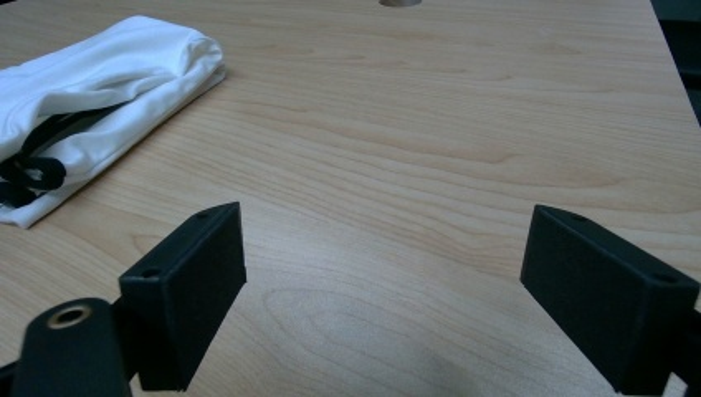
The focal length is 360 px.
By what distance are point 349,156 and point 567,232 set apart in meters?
0.14

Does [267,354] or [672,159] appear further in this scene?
[672,159]

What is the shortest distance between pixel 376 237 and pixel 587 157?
125mm

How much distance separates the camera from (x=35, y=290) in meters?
0.15

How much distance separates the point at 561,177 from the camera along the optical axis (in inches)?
7.12

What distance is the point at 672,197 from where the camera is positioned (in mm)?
166

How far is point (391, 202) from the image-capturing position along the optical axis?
0.17 metres

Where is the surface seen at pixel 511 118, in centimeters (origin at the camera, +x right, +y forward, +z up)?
(10.1, 22.3, 5.0)

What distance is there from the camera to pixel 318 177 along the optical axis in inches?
7.54

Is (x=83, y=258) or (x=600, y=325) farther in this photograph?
(x=83, y=258)

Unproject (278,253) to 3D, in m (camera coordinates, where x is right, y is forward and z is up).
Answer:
(-0.031, 0.156, -0.024)

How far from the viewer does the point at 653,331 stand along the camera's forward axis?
0.06 m

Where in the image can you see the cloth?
(91, 78)

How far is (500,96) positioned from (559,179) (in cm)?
8.7

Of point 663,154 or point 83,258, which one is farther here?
point 663,154

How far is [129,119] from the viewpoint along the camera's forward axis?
21.6 centimetres

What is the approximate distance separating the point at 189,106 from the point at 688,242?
291 mm

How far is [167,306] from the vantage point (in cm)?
6.3
